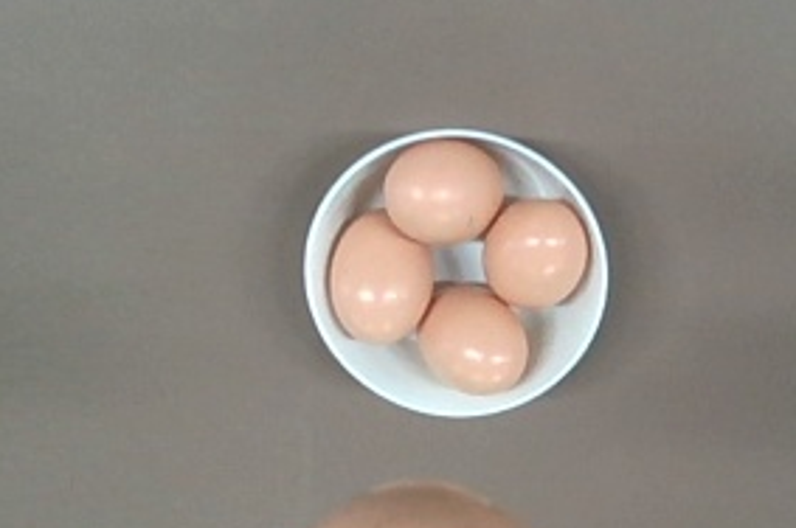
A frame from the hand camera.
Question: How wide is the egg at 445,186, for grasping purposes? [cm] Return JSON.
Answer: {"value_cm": 4.5}

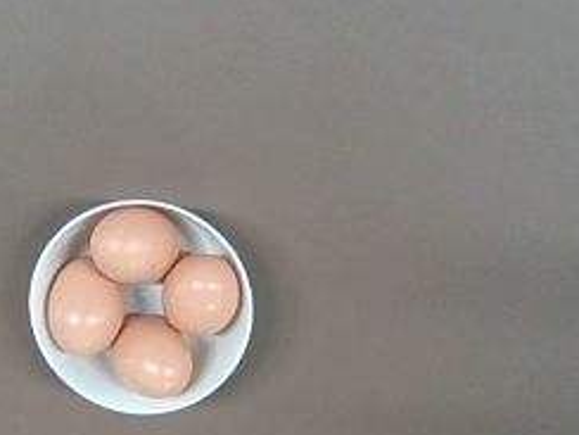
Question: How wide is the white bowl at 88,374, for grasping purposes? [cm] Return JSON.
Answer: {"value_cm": 11.9}

